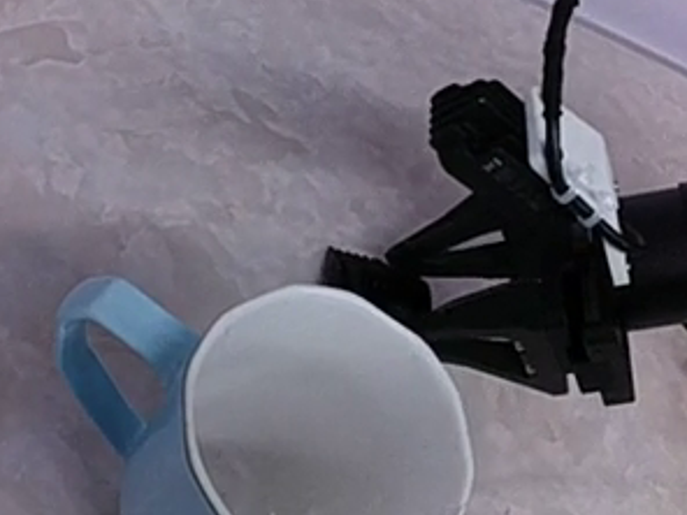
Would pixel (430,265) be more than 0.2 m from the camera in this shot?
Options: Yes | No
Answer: Yes
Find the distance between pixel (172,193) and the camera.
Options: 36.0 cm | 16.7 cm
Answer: 36.0 cm
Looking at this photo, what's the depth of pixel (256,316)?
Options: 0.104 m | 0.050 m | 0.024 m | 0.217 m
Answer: 0.217 m
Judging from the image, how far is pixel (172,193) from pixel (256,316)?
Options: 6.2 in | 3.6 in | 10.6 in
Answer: 6.2 in
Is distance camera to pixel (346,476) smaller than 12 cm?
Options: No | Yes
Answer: No
